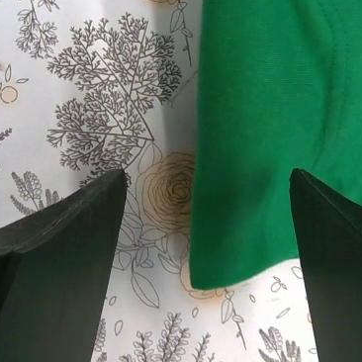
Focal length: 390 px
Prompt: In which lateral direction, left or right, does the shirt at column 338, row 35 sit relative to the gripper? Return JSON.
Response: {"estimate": "right"}

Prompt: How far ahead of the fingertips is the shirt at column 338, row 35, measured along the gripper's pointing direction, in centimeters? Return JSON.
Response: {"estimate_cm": 7.1}

